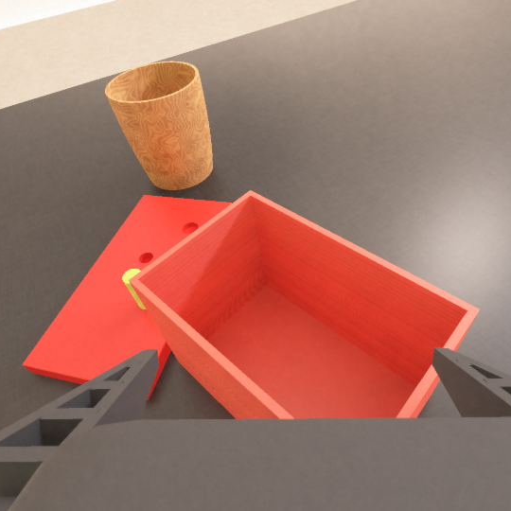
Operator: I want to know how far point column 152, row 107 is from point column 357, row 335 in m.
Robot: About 0.22 m.
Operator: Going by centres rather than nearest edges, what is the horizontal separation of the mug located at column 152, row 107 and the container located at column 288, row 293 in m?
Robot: About 0.24 m.
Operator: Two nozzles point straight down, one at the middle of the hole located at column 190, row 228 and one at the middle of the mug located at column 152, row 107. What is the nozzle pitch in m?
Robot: About 0.10 m.
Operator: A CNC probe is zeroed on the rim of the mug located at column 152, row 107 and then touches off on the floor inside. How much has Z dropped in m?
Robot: About 0.08 m.
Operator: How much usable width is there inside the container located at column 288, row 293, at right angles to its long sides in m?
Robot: About 0.07 m.
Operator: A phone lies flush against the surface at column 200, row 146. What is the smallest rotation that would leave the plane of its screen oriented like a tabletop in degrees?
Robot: About 84 degrees.
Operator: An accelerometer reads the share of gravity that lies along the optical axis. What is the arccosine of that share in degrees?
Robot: About 43 degrees.
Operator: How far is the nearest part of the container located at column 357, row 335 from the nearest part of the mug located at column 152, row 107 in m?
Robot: About 0.13 m.
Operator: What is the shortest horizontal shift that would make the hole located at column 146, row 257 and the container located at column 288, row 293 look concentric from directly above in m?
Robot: About 0.14 m.
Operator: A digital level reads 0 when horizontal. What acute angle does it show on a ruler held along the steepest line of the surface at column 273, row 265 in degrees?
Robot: About 90 degrees.
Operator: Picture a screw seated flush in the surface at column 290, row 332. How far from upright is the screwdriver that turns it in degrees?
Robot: About 0 degrees.
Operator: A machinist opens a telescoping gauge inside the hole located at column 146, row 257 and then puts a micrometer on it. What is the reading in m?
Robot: About 0.01 m.
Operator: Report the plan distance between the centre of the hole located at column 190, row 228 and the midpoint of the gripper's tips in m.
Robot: About 0.18 m.
